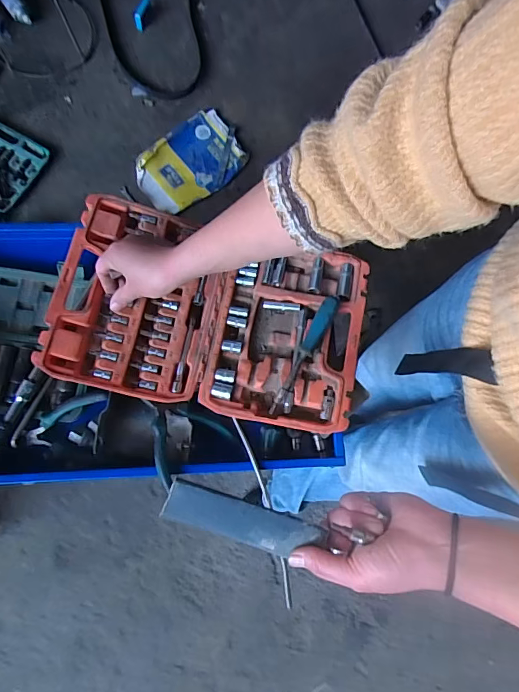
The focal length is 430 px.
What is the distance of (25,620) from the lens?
107.5 centimetres

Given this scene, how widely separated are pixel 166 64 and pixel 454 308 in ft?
4.020

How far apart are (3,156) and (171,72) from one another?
1.797 ft

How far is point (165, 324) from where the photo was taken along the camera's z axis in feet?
1.788

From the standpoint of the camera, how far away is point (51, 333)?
497mm

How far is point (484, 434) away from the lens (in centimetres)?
40.8

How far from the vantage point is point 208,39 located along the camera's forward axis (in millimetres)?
1368

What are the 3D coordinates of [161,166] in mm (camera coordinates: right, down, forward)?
(-294, -538, 1274)

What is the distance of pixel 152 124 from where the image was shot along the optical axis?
4.209 ft

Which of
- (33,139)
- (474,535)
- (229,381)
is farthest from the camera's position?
(33,139)

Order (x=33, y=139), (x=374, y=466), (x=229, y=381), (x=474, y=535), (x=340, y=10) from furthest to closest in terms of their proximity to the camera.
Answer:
(x=340, y=10), (x=33, y=139), (x=374, y=466), (x=229, y=381), (x=474, y=535)

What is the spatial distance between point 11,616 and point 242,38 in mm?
1827

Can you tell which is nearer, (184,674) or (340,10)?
(184,674)

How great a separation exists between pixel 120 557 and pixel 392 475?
806 millimetres

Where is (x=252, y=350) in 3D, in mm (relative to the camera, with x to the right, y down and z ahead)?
(-9, 6, 567)

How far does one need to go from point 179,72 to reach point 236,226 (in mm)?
1175

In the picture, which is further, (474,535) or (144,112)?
(144,112)

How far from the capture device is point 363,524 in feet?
1.170

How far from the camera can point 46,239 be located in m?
0.586

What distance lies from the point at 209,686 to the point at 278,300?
109.6cm

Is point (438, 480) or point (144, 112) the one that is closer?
point (438, 480)

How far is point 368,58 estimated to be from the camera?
1.603m

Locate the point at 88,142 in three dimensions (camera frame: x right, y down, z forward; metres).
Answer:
(-0.504, -0.599, 1.253)
